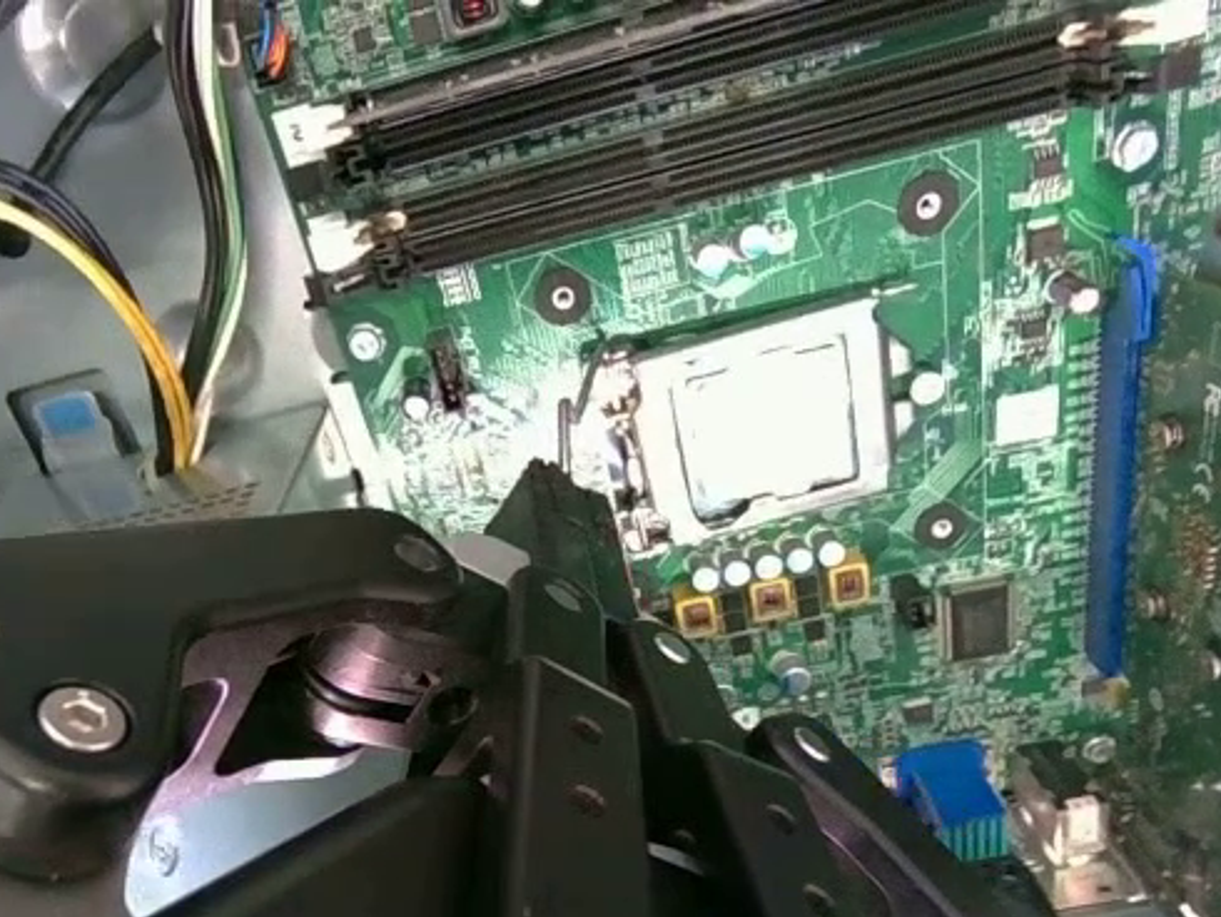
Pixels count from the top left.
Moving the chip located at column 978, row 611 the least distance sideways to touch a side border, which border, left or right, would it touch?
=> right
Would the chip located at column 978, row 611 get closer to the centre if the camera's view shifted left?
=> no
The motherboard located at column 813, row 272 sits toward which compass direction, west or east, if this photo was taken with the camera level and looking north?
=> east
